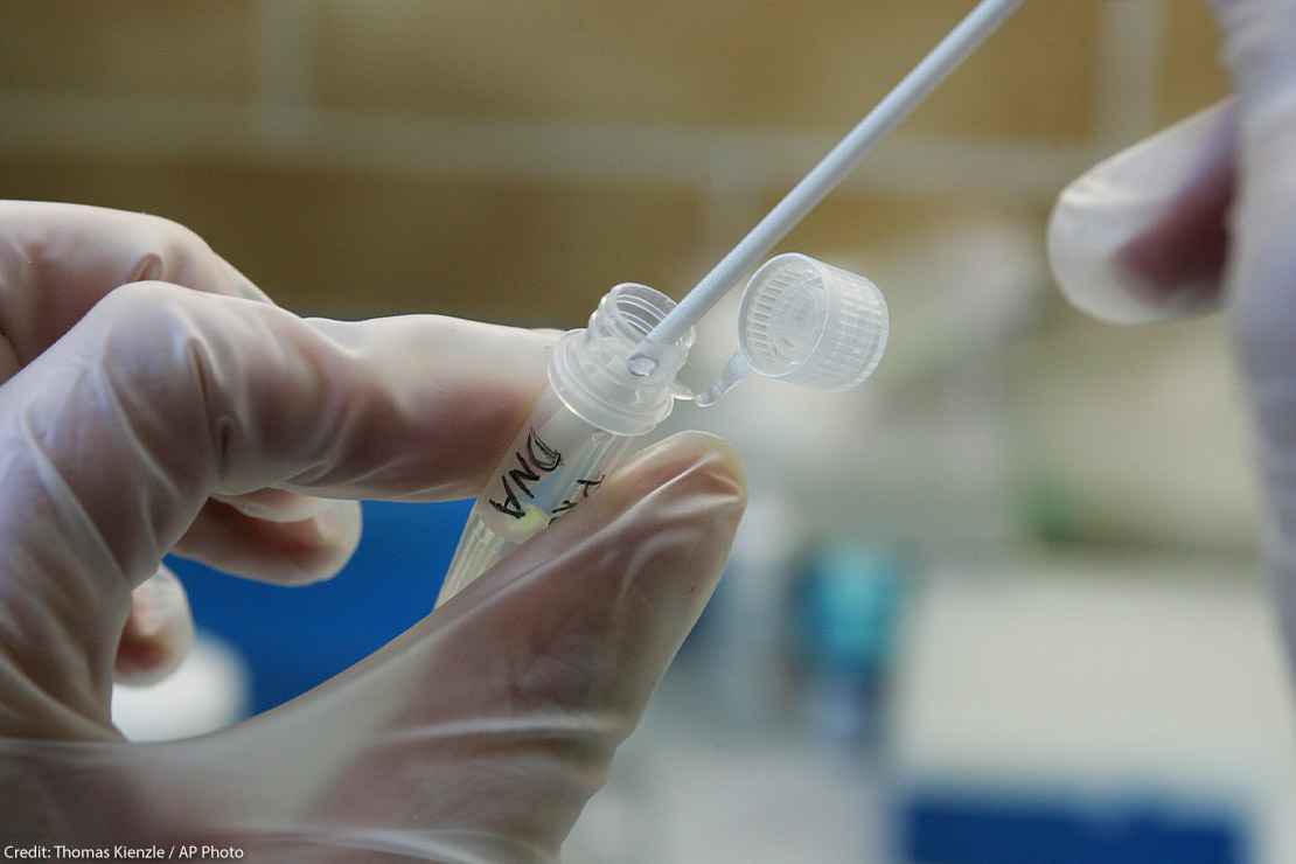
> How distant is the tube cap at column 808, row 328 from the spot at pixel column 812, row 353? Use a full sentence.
Measured point to point, the spot at pixel column 812, row 353 and the tube cap at column 808, row 328 are 0.2cm apart.
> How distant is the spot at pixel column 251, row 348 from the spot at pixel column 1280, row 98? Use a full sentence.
Measured point to point, the spot at pixel column 1280, row 98 and the spot at pixel column 251, row 348 are 9.1cm apart.
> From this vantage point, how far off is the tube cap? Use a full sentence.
In camera coordinates, the tube cap has a depth of 15.8cm.
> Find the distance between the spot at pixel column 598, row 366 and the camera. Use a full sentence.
Seen from the camera, the spot at pixel column 598, row 366 lies at a depth of 16.1cm.
